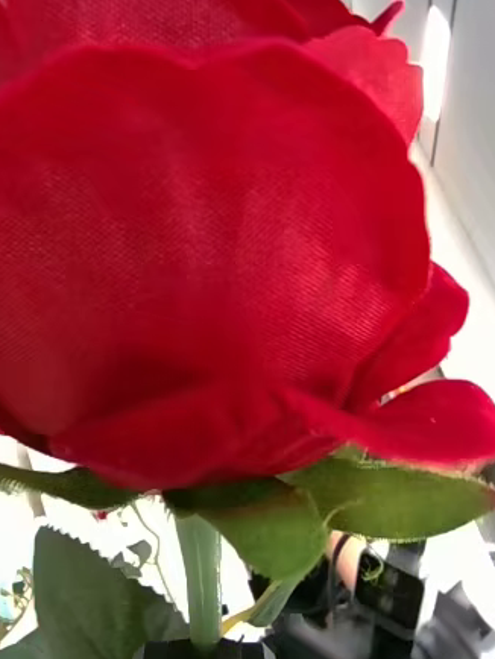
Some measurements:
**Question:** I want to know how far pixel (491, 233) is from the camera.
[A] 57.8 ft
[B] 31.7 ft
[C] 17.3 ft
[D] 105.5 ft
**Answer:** C

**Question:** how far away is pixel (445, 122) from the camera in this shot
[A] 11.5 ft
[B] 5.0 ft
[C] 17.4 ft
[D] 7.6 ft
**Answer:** C

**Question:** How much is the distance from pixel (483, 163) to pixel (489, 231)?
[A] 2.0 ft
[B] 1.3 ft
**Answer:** A

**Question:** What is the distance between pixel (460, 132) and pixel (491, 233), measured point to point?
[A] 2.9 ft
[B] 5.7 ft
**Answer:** A

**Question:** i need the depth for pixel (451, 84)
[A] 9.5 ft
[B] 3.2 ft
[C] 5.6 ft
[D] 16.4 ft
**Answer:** D

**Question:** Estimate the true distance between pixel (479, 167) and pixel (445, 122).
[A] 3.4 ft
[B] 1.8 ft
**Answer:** B

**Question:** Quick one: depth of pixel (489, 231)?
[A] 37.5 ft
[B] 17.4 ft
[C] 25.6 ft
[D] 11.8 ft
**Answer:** B

